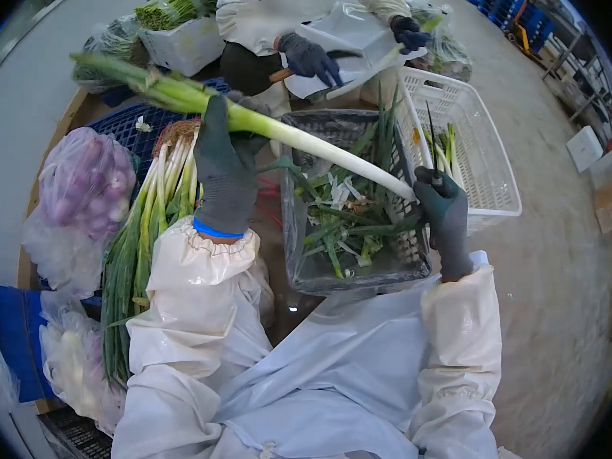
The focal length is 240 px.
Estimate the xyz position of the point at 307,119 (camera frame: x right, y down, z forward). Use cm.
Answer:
(0.8, -32.0, 63.3)

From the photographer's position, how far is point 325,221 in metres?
0.748

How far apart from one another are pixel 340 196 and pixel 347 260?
0.209m

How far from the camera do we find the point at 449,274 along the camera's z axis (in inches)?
11.47

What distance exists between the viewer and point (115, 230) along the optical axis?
652 millimetres

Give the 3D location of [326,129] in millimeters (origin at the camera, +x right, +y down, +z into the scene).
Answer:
(66, -306, 672)

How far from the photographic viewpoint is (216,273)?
0.737 ft

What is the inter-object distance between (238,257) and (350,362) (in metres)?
0.275

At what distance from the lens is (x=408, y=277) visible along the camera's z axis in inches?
19.65

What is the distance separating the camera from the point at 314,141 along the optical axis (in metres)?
0.272

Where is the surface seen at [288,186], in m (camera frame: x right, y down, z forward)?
(-0.044, -0.107, 0.580)

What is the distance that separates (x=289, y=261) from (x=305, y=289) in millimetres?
71

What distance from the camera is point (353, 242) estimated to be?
771mm

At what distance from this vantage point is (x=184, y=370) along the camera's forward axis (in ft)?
0.757

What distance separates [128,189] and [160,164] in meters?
0.154

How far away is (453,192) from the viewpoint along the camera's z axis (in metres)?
0.292

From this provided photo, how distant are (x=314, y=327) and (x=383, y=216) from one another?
0.408 metres
